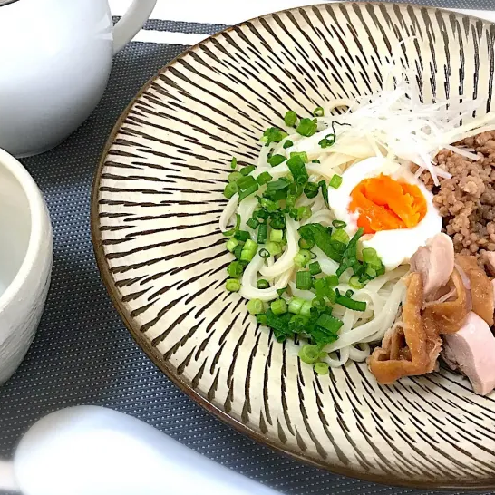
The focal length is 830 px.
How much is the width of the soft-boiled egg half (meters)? ~0.045 m
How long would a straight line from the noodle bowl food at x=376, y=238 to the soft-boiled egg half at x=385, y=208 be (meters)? ~0.014 m
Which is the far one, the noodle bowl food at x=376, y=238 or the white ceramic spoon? the noodle bowl food
